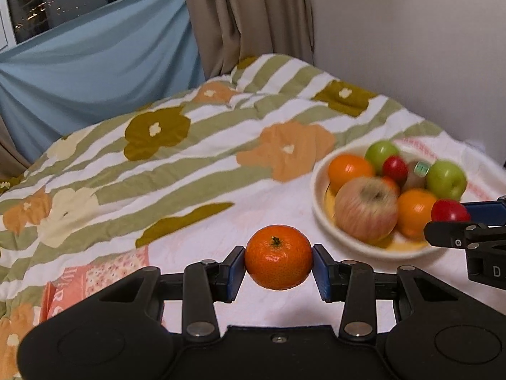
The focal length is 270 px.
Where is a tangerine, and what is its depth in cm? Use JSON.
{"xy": [279, 252], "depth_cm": 13.5}
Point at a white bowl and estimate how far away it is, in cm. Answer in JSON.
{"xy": [319, 183], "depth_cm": 33.9}
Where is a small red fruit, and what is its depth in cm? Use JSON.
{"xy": [444, 210], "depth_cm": 17.0}
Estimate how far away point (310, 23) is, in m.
1.254
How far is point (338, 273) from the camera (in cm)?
10.9
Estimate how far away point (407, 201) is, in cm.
27.6
